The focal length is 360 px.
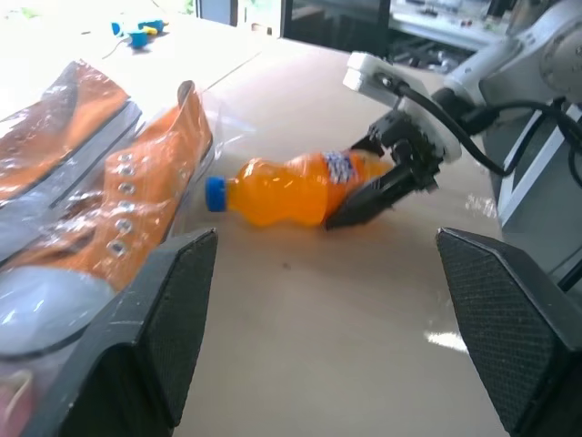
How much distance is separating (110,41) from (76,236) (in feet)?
1.76

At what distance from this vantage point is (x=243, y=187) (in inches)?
10.97

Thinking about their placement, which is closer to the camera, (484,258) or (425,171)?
(484,258)

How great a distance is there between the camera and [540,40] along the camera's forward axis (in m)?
0.25

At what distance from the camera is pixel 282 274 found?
0.861 ft

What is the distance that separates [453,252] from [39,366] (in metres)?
0.18

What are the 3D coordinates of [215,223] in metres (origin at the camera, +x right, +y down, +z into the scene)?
(-0.061, 0.003, 0.294)

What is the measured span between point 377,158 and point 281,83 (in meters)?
0.28

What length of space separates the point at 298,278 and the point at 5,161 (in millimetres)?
214

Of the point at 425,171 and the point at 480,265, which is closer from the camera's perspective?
the point at 480,265

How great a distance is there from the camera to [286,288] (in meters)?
0.25

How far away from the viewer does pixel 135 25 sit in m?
0.63

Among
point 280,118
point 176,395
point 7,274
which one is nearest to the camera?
point 176,395

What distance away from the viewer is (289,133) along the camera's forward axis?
16.24 inches

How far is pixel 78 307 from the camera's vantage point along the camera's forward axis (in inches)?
7.09

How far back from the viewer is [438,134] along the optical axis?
263mm

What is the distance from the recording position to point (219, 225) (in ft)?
0.96

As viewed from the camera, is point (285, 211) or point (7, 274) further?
point (285, 211)

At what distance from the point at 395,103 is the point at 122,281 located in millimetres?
232

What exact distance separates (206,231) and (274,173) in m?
0.19

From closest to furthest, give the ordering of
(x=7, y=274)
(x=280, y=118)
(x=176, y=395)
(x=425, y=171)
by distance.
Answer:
1. (x=176, y=395)
2. (x=7, y=274)
3. (x=425, y=171)
4. (x=280, y=118)

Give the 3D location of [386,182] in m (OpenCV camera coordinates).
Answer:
(0.072, -0.028, 0.273)

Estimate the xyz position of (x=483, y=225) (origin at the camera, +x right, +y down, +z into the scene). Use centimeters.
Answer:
(17.5, 0.5, 32.4)
